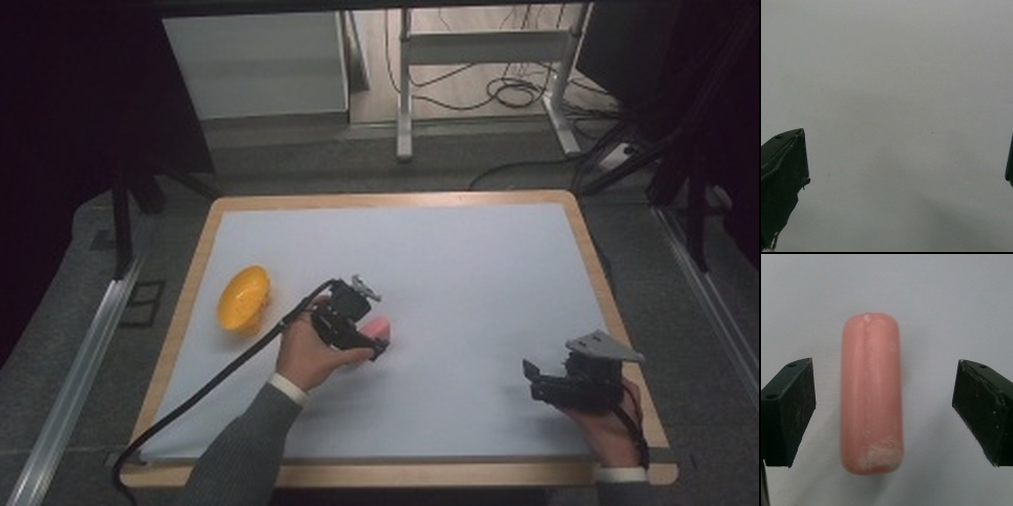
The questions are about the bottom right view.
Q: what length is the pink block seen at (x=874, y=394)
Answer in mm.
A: 77 millimeters
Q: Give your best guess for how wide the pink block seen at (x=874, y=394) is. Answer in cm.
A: 2.9 centimeters
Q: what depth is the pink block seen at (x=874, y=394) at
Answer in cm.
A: 10.5 centimeters
